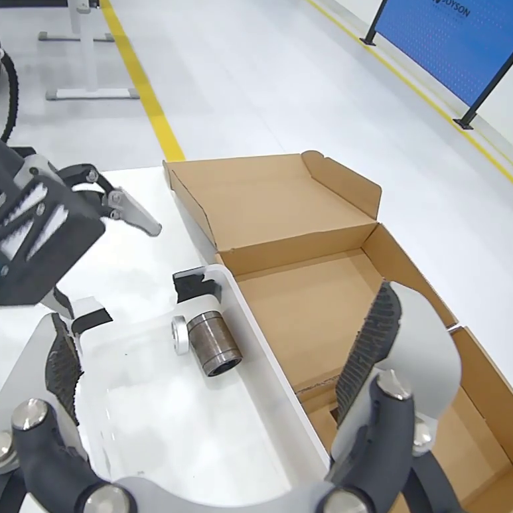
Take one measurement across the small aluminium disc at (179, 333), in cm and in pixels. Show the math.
True size ≈ 4.9 cm
Endpoints: (178, 315), (181, 354)
Size in pixels = √((181 - 178)² + (354 - 315)²) = 39 px
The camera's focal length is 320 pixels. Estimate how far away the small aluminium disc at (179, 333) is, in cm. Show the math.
Depth = focal length × true size / size in pixels = 320 × 4.9 / 39 = 40.2 cm
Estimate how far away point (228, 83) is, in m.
2.099
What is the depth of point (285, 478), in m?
0.370
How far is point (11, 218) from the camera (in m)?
0.157
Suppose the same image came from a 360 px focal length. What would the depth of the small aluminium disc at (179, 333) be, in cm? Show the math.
Depth = focal length × true size / size in pixels = 360 × 4.9 / 39 = 45.2 cm
